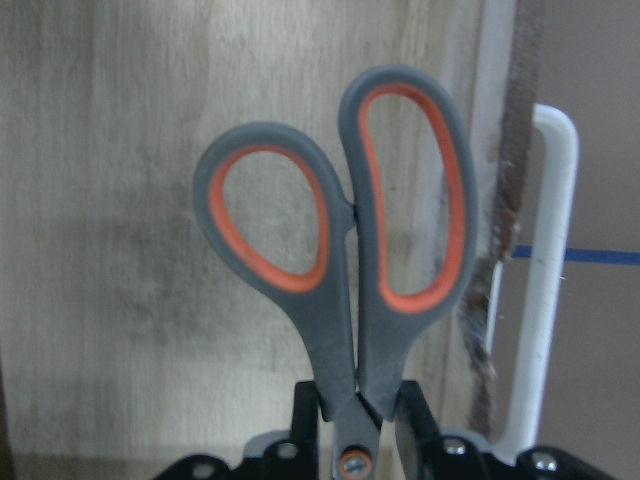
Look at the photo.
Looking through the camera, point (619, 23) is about 31.5 centimetres away.
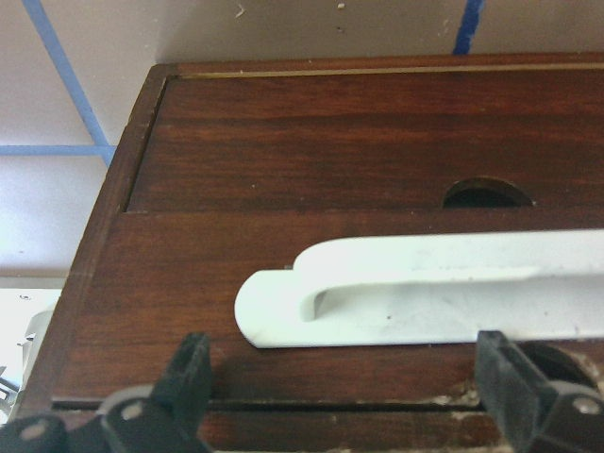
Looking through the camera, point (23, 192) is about 36.5 centimetres away.
